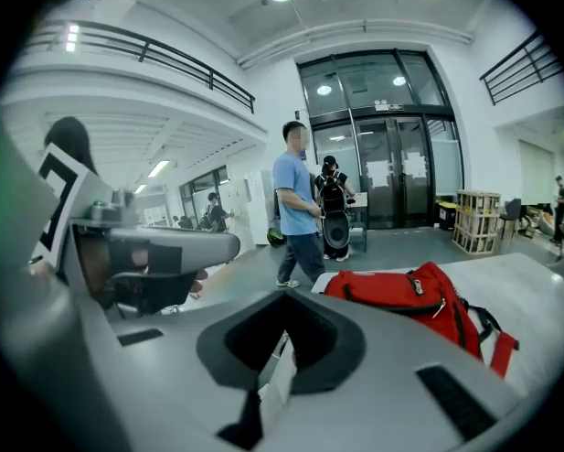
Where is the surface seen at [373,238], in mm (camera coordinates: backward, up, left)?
(-2415, -249, -1789)

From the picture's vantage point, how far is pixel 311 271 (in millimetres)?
1119

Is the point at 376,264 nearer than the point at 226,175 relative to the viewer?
Yes

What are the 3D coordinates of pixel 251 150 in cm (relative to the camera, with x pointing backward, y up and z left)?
(-311.0, 185.2, 74.8)

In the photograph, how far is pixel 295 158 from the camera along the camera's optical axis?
967 millimetres

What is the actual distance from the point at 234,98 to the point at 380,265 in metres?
4.020

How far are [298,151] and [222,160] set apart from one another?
10.998ft

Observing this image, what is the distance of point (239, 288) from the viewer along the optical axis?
1.651 meters

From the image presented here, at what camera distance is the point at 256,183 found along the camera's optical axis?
9.665 feet

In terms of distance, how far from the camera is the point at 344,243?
61.65 inches

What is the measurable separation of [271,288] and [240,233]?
1854 mm

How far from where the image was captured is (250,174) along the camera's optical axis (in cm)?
297.4

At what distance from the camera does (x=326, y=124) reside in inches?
100.69

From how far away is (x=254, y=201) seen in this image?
298.4cm

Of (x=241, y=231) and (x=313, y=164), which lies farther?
(x=241, y=231)

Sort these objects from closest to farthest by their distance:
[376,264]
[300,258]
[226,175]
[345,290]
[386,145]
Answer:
1. [345,290]
2. [300,258]
3. [376,264]
4. [386,145]
5. [226,175]

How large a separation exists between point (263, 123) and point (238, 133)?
1.025m

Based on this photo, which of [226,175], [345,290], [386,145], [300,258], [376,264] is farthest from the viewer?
[226,175]

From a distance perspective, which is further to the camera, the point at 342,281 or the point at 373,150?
the point at 373,150

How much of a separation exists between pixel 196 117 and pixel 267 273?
2.409 m

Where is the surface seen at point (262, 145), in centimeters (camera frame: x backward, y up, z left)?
(-296.7, 190.6, 45.9)

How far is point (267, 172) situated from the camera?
304.6 centimetres

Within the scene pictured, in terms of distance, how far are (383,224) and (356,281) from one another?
322.1 centimetres
